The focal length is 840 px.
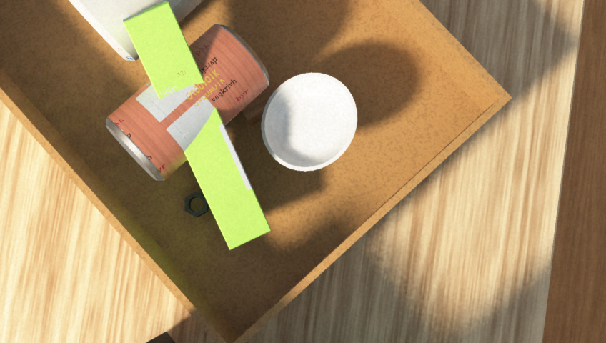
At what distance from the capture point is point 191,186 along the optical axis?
73.1 cm

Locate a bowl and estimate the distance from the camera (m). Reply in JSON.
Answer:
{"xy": [309, 121], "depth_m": 0.699}

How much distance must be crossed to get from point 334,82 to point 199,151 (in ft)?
0.411

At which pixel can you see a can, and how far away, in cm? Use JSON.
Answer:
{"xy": [191, 106], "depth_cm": 63.7}

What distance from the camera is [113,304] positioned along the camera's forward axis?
2.387 ft

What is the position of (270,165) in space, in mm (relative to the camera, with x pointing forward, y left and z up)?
(731, 28, 5)

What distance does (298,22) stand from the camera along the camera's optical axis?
2.431ft

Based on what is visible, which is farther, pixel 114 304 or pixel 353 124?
pixel 114 304

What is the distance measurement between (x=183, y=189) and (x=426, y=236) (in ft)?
0.706

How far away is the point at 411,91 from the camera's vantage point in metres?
0.733

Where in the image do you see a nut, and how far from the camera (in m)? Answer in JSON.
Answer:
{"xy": [188, 203], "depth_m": 0.720}

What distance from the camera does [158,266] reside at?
2.146ft

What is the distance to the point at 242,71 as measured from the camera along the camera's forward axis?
649mm

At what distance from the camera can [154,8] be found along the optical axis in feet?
2.038

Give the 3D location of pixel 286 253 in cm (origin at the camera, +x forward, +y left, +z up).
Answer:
(72.4, 1.4, -7.1)

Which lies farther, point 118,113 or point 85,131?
point 85,131

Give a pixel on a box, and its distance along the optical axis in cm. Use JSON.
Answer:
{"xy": [212, 139], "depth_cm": 65.1}

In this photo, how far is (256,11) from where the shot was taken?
74.3 centimetres

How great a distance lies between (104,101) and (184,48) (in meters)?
0.142

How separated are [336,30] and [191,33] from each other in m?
0.129
